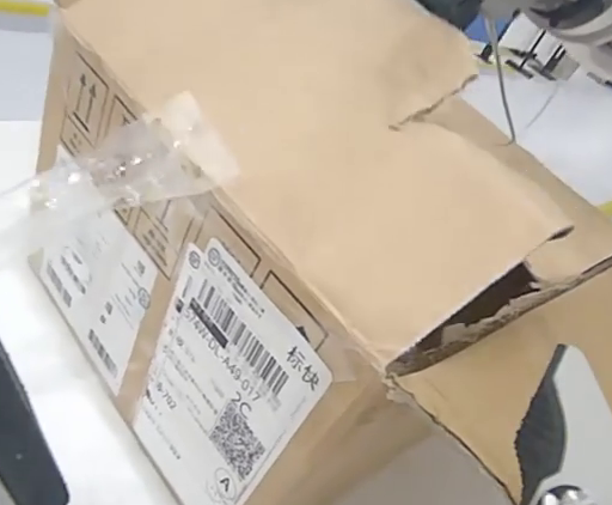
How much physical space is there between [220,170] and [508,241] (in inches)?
4.38

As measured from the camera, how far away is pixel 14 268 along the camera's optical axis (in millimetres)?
356

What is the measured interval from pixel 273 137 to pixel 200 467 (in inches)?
5.95

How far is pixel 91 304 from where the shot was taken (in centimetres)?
30.2

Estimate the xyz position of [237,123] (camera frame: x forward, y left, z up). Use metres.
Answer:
(0.241, 0.028, 0.052)

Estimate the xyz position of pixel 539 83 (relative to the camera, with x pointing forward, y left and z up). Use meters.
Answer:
(4.779, -1.842, 1.327)

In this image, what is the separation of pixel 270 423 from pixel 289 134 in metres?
0.116

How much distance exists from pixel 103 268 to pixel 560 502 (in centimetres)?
24.8

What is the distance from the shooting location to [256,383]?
21.7cm

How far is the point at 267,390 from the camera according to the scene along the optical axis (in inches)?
8.40

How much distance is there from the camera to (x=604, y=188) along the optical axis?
3.427 meters

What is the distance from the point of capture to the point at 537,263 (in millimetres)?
325

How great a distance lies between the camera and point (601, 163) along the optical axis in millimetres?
3773

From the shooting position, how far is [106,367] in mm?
301

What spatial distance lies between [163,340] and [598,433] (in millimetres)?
195

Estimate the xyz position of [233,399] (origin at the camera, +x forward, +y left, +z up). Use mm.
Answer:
(228, 29, -60)

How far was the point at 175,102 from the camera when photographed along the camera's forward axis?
0.802 feet

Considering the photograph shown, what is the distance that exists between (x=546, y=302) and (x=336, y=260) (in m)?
0.124
